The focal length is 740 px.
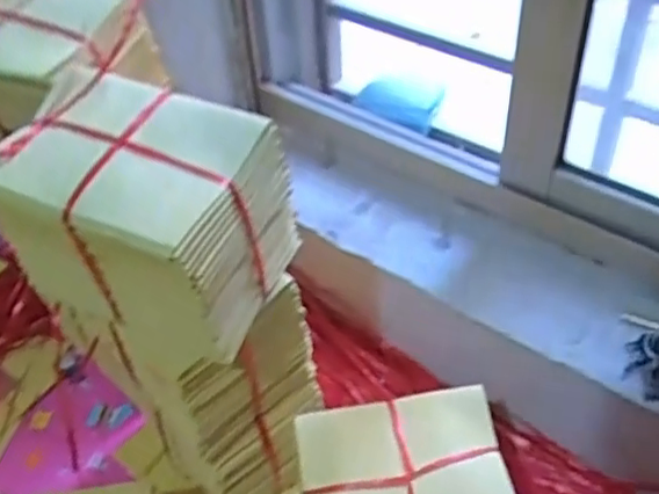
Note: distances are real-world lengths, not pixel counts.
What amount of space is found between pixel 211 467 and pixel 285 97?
0.48 m

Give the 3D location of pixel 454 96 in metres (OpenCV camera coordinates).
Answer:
(0.179, -0.215, 1.054)

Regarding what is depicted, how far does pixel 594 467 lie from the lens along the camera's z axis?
0.69 m

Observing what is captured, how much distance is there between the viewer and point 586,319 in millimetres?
663

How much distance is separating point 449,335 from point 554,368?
0.422 feet

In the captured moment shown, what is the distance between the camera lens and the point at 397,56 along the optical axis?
1022mm

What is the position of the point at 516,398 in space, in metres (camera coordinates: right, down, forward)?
(0.183, 0.148, 0.717)

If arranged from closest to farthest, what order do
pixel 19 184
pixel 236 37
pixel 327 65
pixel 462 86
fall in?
pixel 19 184 → pixel 236 37 → pixel 462 86 → pixel 327 65

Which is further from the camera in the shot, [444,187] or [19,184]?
[444,187]

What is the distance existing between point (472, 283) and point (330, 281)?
18.1 centimetres

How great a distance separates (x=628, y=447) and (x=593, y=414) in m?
0.04

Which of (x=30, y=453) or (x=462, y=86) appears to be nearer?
(x=30, y=453)

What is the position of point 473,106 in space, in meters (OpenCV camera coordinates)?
(0.208, -0.202, 1.055)

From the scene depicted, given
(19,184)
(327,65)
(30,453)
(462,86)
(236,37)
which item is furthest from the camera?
(327,65)

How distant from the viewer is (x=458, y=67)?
0.94 metres

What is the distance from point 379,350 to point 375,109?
30.0 centimetres

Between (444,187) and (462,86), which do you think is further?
(462,86)

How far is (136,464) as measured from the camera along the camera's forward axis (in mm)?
755

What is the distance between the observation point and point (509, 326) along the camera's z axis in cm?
67.6

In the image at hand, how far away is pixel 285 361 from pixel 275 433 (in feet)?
0.29

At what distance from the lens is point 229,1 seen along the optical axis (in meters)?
0.86

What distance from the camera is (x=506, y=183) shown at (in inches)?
28.11

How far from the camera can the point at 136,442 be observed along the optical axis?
2.511ft
